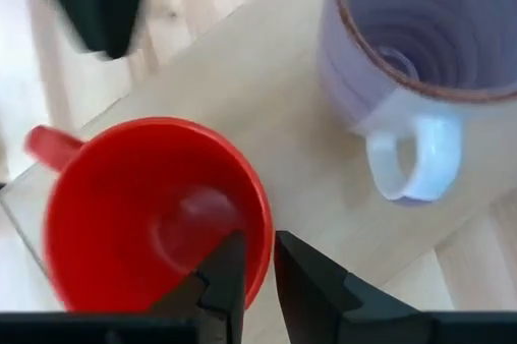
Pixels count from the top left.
### Is it wrong to say the purple cup at (410, 61) isn't to the left of the red cup at (135, 220)?
no

### Suppose the purple cup at (410, 61) gets nudged to the left in the picture; would it end up more centred?
yes

### Which way should the gripper drift, right or left, to bump into the red cup at (135, 220)?
left

### Reading the picture as a north-up map, is the red cup at (135, 220) further north than the purple cup at (410, 61)?
no

